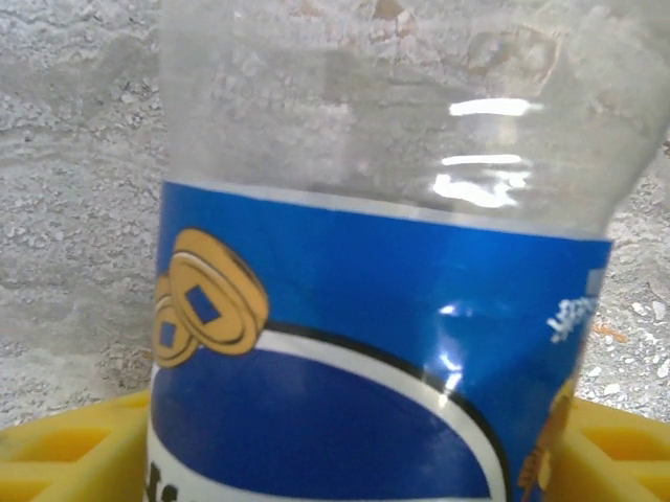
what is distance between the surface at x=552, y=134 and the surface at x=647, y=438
About 0.064 m

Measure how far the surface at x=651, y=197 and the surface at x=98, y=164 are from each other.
About 0.128 m

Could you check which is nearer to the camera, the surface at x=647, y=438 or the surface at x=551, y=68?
The surface at x=647, y=438

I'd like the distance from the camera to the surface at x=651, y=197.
About 0.100 m

